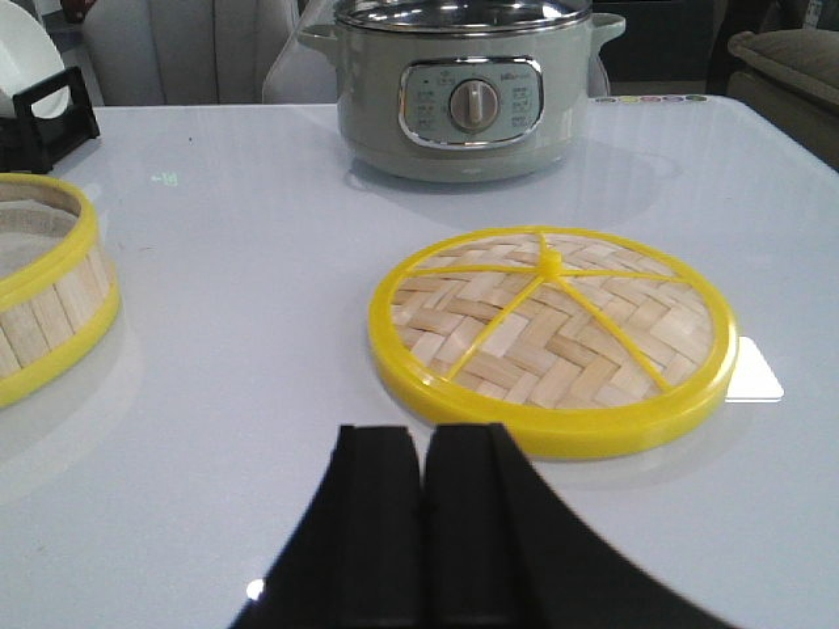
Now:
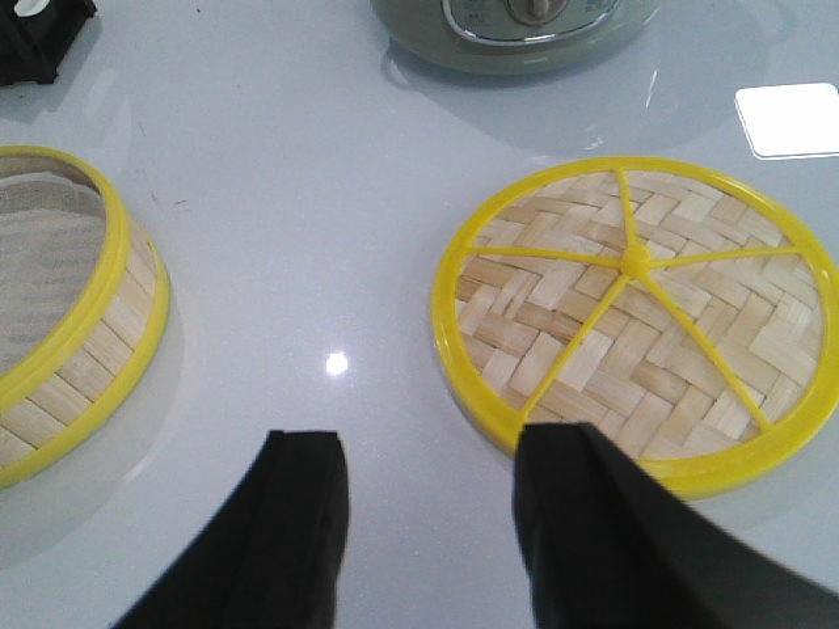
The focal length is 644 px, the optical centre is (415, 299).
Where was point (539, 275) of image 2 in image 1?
[466, 281]
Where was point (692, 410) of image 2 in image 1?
[600, 373]
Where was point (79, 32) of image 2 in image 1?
[79, 146]
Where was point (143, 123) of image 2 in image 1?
[123, 201]
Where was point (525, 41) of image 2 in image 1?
[464, 145]
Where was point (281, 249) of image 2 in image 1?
[233, 282]
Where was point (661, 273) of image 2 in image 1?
[571, 279]
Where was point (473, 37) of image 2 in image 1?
[421, 140]
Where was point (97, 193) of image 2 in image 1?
[73, 213]
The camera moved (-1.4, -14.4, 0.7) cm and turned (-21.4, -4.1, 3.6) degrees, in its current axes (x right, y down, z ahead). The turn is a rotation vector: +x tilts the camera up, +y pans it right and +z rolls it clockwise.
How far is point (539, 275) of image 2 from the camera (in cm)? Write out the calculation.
Same point in image 1: (466, 281)
Lens distortion: small
Without the rotation = (466, 281) rotated by (21.4, 4.1, -3.6) degrees = (510, 19)
Disparity in y = 19 - 275 = -256 px
Pixels from centre = 19 - 299 = -280 px
Depth = (focal length · move down - pixels from centre · move ahead) / disparity = (644 · (-14.4) - (-280) · 0.7) / (-256) = (-9273.6 - (-196)) / (-256) = -9077.6 / (-256) = 35.5 cm
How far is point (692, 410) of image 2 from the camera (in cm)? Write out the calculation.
Same point in image 1: (600, 373)
Lens distortion: small
Without the rotation = (600, 373) rotated by (21.4, 4.1, -3.6) degrees = (655, 113)
Disparity in y = 113 - 410 = -297 px
Pixels from centre = 113 - 299 = -186 px
Depth = (focal length · move down - pixels from centre · move ahead) / disparity = (644 · (-14.4) - (-186) · 0.7) / (-297) = (-9273.6 - (-130.2)) / (-297) = -9143.4 / (-297) = 30.8 cm
